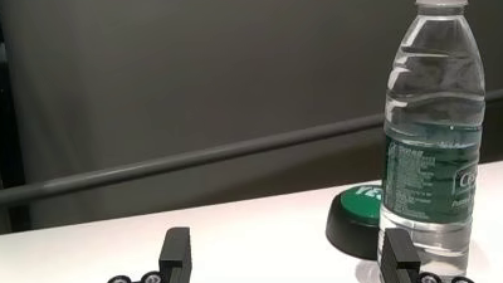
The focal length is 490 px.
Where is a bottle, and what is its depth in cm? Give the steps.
Pixel: (436, 89)
Edges: (384, 119), (481, 129)
Apparent span = √((481 - 384)² + (129 - 119)²) = 98 px
Actual span ≈ 6.0 cm
Distance = focal length · actual span / apparent span = 490 · 6.0 / 98 = 30.0 cm
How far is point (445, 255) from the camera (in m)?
0.329
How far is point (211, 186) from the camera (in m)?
1.014
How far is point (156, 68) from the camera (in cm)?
88.6
